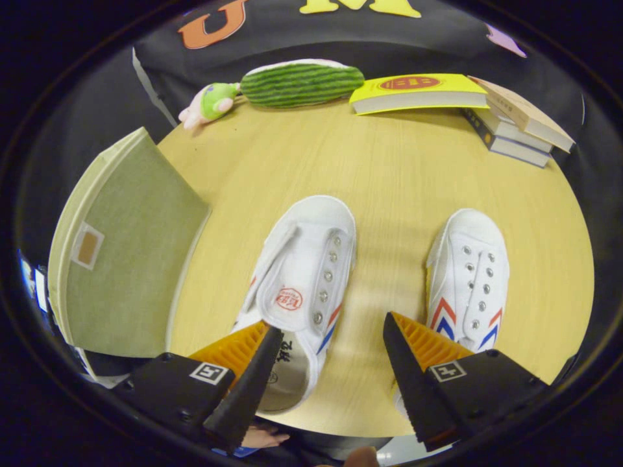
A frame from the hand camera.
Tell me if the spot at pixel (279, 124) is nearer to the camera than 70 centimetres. Yes.
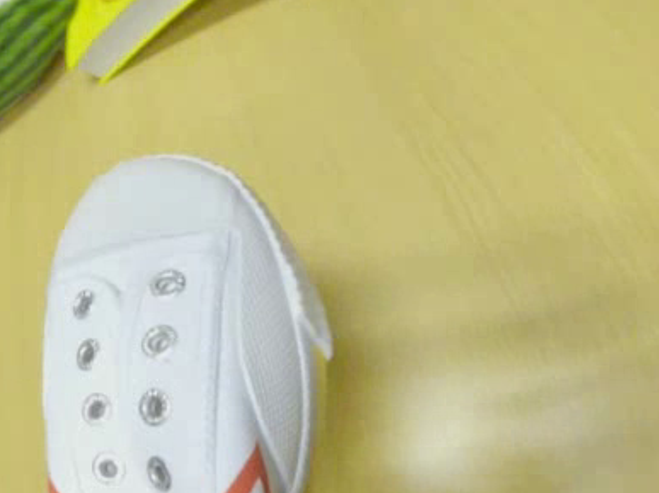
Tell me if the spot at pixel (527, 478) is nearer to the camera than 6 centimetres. No.
